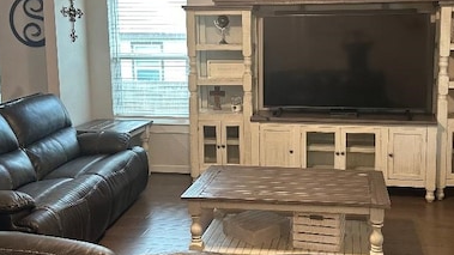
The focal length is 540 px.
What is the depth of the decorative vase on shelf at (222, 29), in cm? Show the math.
Edge pixels: (221, 14), (221, 44)
Real size: about 29.6 cm
Apparent size = 44 - 14 = 30 px
Depth = focal length * real size / apparent size = 540 * 29.6 / 30 = 532.8 cm
